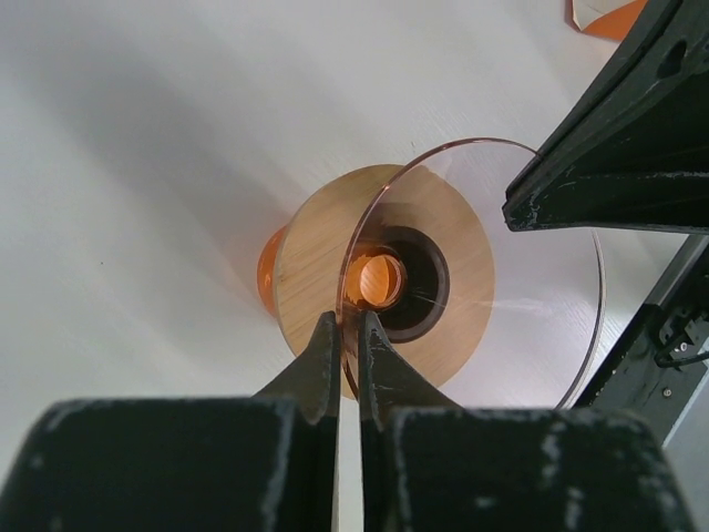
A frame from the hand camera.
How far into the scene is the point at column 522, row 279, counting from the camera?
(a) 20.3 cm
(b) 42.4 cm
a

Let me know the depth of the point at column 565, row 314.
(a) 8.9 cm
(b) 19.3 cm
b

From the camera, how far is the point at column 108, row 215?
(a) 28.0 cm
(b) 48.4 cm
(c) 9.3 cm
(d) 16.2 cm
a

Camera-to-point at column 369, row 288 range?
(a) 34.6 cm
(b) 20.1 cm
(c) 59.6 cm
b

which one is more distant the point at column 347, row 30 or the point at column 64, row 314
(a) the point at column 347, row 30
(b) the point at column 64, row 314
a

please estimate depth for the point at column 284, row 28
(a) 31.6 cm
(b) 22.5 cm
a

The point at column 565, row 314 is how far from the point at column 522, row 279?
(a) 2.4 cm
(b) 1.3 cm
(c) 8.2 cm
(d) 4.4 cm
a

